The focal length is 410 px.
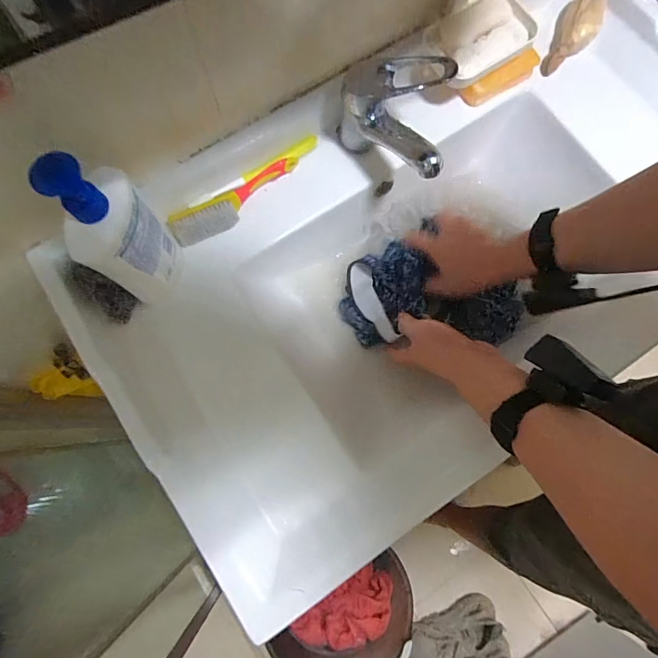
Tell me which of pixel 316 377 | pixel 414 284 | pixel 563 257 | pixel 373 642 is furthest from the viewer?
pixel 373 642

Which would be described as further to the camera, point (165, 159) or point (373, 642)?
point (373, 642)

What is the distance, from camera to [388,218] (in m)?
0.606

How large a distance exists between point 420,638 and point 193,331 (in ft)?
3.635

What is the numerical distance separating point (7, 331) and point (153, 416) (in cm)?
37.6

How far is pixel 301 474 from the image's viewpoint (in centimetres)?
45.6

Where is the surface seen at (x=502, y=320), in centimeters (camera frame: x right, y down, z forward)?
(23.5, -1.2, 55.5)

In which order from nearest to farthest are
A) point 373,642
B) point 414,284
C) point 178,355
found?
1. point 178,355
2. point 414,284
3. point 373,642

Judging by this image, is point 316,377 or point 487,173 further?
point 487,173

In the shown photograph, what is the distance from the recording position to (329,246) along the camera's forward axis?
61.4cm

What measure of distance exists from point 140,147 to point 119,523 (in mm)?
1040

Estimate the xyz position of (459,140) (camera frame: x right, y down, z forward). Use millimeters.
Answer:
(186, -268, 585)

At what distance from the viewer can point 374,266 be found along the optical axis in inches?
23.49

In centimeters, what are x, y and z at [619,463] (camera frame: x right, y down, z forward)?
(21.0, 9.7, 29.7)

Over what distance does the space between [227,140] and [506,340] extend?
43.0 centimetres

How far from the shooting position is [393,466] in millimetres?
472

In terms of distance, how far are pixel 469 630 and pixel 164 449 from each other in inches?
44.15

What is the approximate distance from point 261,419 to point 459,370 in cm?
22.8

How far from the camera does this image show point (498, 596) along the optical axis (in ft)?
3.883

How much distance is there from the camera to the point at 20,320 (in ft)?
2.102

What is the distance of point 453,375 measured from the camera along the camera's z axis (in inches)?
16.74

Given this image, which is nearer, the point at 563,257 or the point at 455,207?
the point at 563,257

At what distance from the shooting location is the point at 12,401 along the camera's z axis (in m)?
0.646
